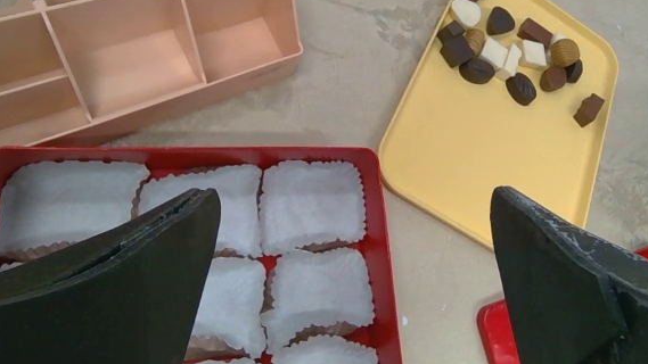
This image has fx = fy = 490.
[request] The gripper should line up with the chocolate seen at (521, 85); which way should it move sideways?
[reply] right
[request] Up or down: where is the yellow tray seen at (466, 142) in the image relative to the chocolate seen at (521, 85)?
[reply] down
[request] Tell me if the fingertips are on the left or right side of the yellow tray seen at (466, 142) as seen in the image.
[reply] left
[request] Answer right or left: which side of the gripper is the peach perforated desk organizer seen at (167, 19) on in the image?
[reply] left
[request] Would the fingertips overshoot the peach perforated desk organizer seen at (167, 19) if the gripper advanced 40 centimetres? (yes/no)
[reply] yes
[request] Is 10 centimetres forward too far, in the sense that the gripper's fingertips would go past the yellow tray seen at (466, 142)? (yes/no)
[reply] no
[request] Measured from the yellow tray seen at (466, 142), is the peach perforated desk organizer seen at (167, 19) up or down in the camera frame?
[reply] up
